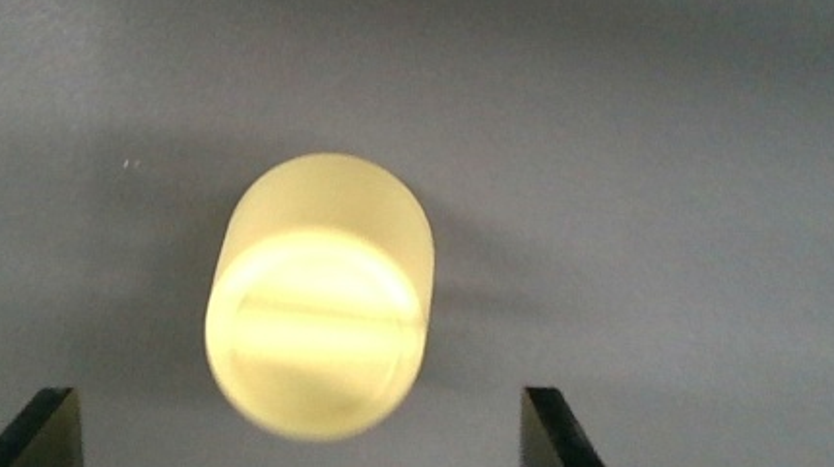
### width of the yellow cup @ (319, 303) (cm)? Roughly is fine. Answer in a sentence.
I'd estimate 6cm.

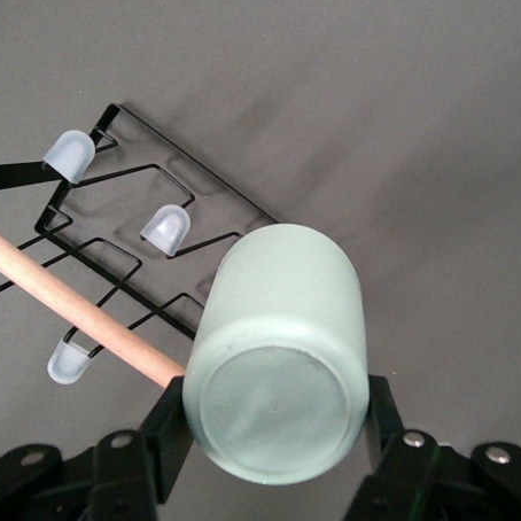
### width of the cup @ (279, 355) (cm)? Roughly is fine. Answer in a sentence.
I'd estimate 5cm.

